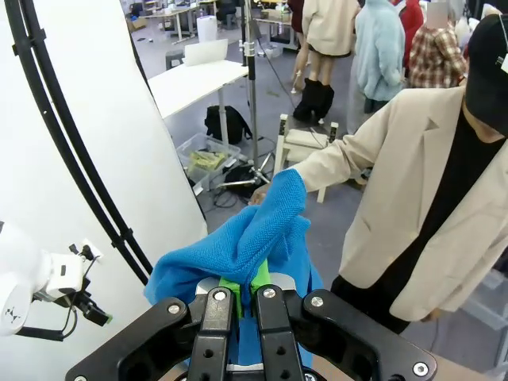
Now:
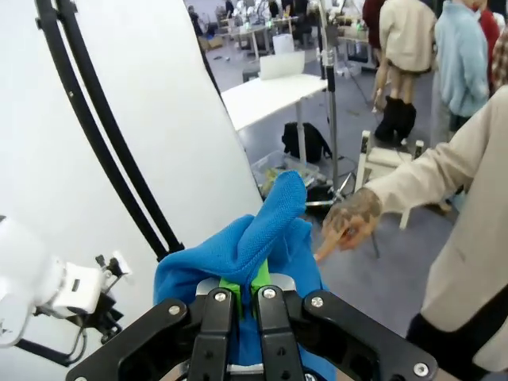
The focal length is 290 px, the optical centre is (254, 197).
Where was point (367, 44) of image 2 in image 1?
[290, 27]
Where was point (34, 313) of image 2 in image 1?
[31, 300]
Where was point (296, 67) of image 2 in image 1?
[219, 54]
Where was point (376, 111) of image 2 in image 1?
[295, 92]
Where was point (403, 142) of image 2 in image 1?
[321, 121]
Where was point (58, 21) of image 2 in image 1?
[31, 48]
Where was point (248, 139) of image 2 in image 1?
[172, 124]
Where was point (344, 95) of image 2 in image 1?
[265, 76]
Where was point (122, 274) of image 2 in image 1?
[95, 257]
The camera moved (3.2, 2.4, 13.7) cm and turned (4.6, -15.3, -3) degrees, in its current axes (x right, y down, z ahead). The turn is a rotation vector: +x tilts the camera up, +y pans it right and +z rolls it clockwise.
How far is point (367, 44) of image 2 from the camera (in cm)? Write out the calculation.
Match in image 1: (290, 27)
Lens distortion: too large to triangulate
Estimated depth ~ 434.2 cm
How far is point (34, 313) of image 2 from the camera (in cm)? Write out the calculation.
Match in image 1: (31, 300)
Lens distortion: too large to triangulate
Estimated depth ~ 30.4 cm
